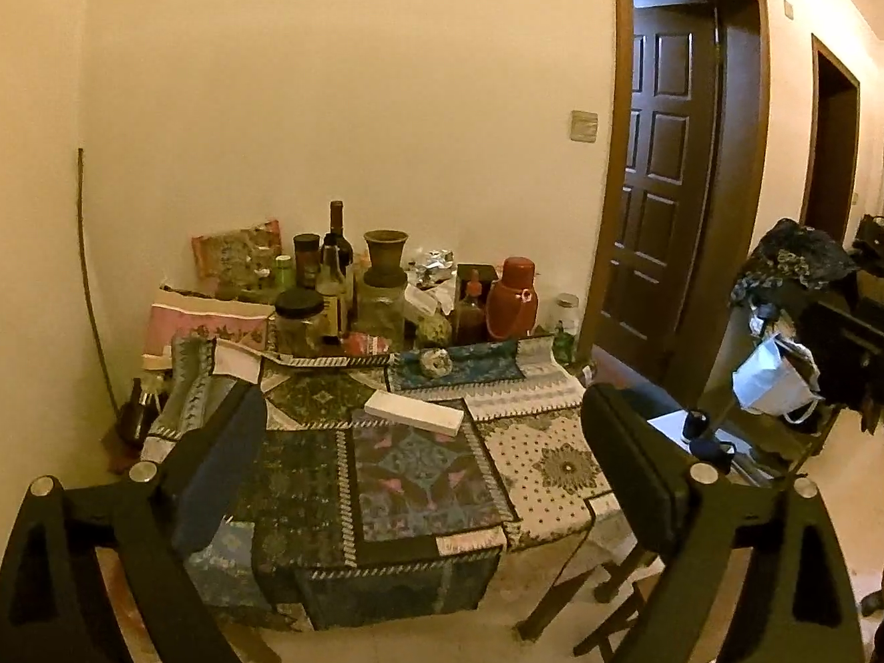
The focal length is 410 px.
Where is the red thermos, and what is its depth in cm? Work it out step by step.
Location: (511, 298)
Opposite edges: (511, 257), (511, 338)
Apparent span = 338 - 257 = 81 px
Real span ~ 16.0 cm
Distance from the camera = focal length * real span / apparent span = 410 * 16.0 / 81 = 81.0 cm
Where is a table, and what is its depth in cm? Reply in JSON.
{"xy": [543, 472], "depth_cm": 51.6}
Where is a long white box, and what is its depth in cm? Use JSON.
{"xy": [413, 412], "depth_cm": 62.4}
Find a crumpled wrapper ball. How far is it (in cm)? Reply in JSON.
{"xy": [433, 360], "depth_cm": 73.6}
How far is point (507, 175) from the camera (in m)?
1.034
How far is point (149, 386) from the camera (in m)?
0.586
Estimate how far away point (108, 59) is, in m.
0.687
